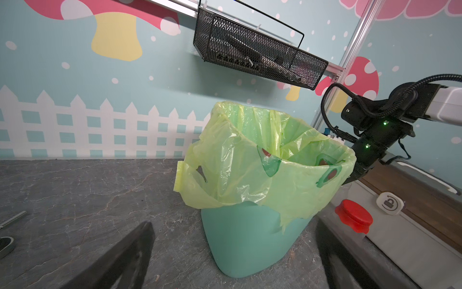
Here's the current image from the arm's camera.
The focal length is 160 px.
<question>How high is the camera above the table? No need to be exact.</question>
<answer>34 centimeters</answer>
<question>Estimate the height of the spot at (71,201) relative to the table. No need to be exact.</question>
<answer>0 centimeters</answer>
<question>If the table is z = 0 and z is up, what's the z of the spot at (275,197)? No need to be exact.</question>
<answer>21 centimeters</answer>
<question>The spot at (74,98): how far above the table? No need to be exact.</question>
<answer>14 centimeters</answer>
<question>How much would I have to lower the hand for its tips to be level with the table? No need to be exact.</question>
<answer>25 centimeters</answer>
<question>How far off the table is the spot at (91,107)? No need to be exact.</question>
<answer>13 centimeters</answer>
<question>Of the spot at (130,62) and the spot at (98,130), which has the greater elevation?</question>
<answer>The spot at (130,62)</answer>
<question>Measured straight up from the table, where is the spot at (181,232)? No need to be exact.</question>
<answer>0 centimeters</answer>
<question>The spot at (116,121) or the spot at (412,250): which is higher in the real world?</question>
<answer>The spot at (116,121)</answer>
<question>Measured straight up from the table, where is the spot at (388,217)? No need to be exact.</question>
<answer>10 centimeters</answer>
